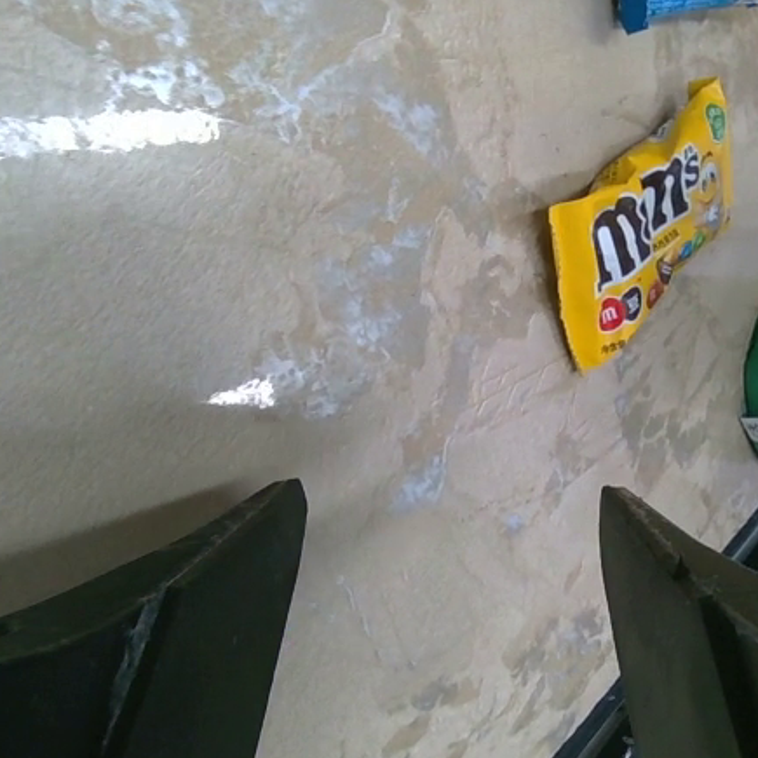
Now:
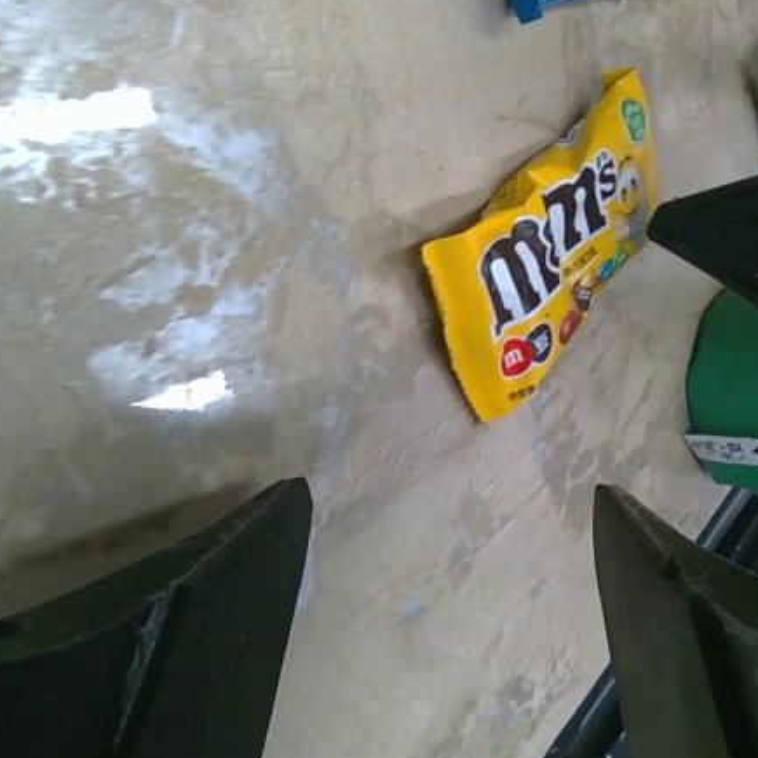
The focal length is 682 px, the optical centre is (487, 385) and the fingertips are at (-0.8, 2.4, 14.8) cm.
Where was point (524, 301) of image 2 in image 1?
[622, 265]
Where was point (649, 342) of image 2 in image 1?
[714, 327]
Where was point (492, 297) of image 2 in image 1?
[597, 258]
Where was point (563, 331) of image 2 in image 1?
[650, 297]
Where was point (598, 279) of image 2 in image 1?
[679, 257]
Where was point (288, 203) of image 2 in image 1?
[448, 163]
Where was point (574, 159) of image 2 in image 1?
[664, 151]
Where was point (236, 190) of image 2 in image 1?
[414, 149]
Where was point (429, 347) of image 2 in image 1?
[541, 298]
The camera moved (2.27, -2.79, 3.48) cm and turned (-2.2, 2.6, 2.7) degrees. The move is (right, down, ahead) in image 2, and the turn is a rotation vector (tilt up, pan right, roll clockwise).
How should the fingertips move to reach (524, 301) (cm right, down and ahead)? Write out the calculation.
In image 1: (622, 265)
Lens distortion: small
With the camera's turn undone = (622, 265) rotated by (2.2, -2.6, -2.7) degrees = (585, 233)
Disparity in y = 233 - 301 = -68 px
Pixels from centre = 233 - 385 = -152 px
Depth = (focal length · move down - pixels from centre · move ahead) / disparity = (682 · (-2.79) - (-152) · 3.48) / (-68) = (-1902.78 - (-528.96)) / (-68) = -1373.82 / (-68) = 20.2 cm
Right of the camera = (x - centre x) · depth / focal length = (524 - 487) · 20.2 / 682 = 1.1 cm
Down from the camera = (y - centre y) · depth / focal length = (301 - 385) · 20.2 / 682 = -2.5 cm
From the fingertips = (right, down, depth) - fingertips = (1.1, -2.5, 20.2) - (-0.8, 2.4, 14.8) = (1.9, -4.9, 5.4) cm
Is that point where the fingertips would close? no
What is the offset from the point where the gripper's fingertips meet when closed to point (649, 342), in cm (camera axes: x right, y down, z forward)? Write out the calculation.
In image 1: (714, 327)
Lens distortion: small
With the camera's turn undone = (714, 327) rotated by (2.2, -2.6, -2.7) degrees = (677, 292)
Disparity in y = 292 - 342 = -50 px
Pixels from centre = 292 - 385 = -93 px
Depth = (focal length · move down - pixels from centre · move ahead) / disparity = (682 · (-2.79) - (-93) · 3.48) / (-50) = (-1902.78 - (-323.64)) / (-50) = -1579.14 / (-50) = 31.6 cm
Right of the camera = (x - centre x) · depth / focal length = (649 - 487) · 31.6 / 682 = 7.5 cm
Down from the camera = (y - centre y) · depth / focal length = (342 - 385) · 31.6 / 682 = -2.0 cm
From the fingertips = (right, down, depth) - fingertips = (7.5, -2.0, 31.6) - (-0.8, 2.4, 14.8) = (8.3, -4.4, 16.8) cm
Is that point where the fingertips would close? no
